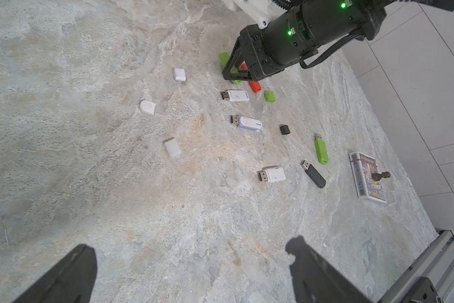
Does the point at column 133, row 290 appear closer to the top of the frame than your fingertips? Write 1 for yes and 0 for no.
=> 0
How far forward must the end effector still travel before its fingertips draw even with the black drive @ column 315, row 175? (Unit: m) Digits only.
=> 0.244
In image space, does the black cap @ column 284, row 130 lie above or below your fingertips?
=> above
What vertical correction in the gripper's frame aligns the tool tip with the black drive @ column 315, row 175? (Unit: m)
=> down 0.162
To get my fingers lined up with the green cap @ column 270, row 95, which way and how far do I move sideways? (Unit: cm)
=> right 13.7
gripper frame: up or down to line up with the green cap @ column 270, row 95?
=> down
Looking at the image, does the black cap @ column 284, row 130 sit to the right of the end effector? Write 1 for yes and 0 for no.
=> 1
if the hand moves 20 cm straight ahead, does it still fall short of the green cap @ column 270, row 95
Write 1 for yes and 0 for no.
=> 1
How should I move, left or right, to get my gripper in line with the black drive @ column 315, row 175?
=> right
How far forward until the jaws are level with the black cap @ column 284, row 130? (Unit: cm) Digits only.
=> 28.4
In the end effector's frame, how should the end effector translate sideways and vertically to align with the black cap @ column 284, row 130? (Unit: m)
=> right 0.156 and down 0.103
